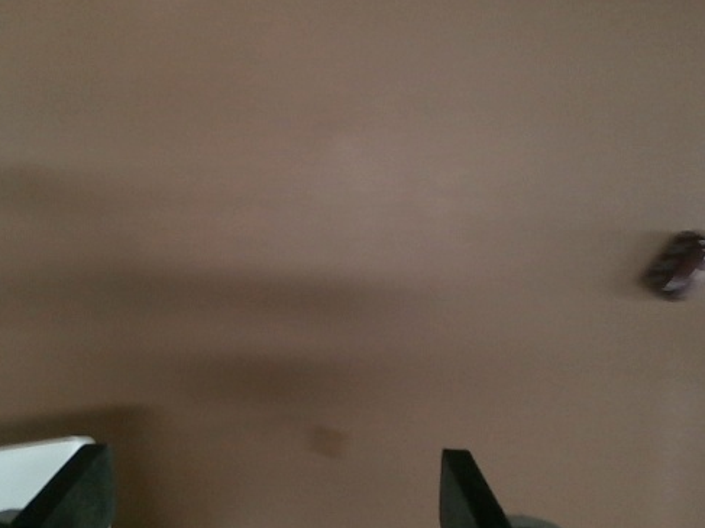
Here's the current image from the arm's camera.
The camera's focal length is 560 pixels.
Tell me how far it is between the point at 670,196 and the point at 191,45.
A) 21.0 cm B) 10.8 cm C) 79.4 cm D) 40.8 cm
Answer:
D) 40.8 cm
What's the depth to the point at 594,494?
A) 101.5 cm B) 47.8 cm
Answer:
B) 47.8 cm
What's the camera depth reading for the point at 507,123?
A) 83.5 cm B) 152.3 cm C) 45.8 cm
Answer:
C) 45.8 cm
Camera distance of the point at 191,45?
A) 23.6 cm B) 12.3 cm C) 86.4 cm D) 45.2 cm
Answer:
D) 45.2 cm
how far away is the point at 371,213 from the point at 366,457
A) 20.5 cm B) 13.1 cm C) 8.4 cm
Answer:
A) 20.5 cm
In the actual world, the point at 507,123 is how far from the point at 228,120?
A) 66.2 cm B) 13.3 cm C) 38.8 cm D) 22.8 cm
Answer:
D) 22.8 cm
